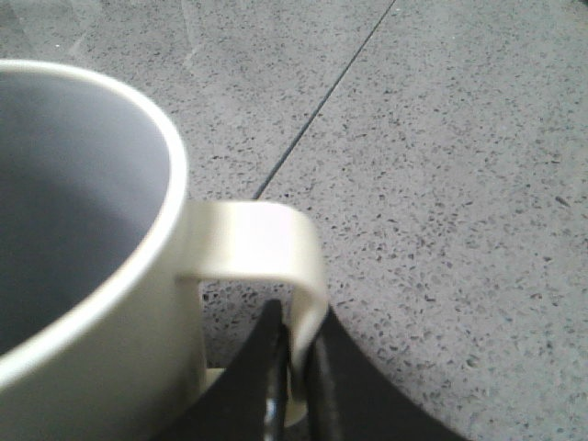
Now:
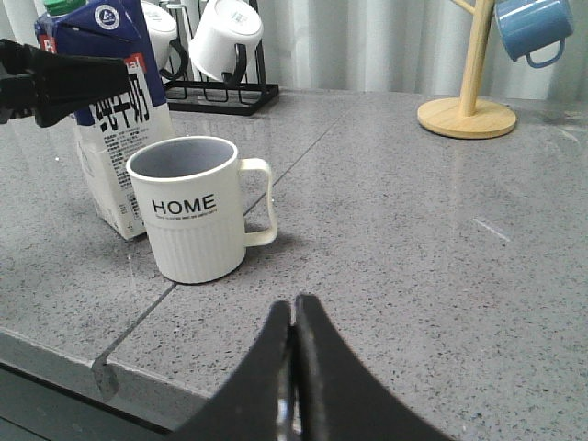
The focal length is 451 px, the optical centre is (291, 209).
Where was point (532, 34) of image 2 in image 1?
out of view
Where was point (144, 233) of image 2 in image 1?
out of view
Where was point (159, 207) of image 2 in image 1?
out of view
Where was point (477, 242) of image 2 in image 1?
out of view
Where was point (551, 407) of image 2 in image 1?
out of view
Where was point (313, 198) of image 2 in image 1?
[384, 203]
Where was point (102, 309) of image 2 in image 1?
out of view
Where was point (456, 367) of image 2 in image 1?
out of view
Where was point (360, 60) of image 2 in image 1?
out of view
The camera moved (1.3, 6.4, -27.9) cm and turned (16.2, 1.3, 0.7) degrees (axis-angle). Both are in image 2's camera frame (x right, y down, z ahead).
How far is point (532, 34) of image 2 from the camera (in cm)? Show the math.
Match in image 1: out of view, so can't triangulate
Depth by eye ≈ 52.4 cm
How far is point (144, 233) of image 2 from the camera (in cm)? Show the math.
Match in image 1: out of view, so can't triangulate
Depth by eye ≈ 43.1 cm
